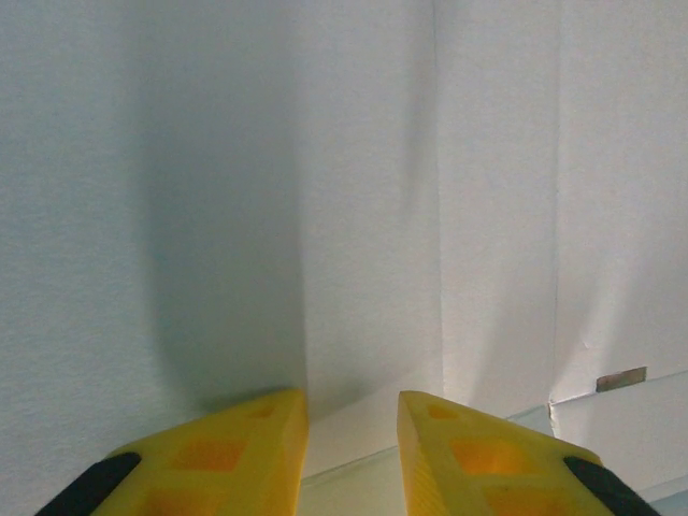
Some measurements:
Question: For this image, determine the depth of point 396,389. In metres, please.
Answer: roughly 0.106 metres

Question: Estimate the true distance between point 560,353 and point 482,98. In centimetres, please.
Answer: roughly 8.0 centimetres

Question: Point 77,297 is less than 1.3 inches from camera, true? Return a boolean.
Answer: false

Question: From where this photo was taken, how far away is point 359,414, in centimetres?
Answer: roughly 10.3 centimetres

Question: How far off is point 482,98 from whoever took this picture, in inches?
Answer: roughly 3.9 inches

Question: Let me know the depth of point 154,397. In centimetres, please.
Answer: roughly 8.2 centimetres

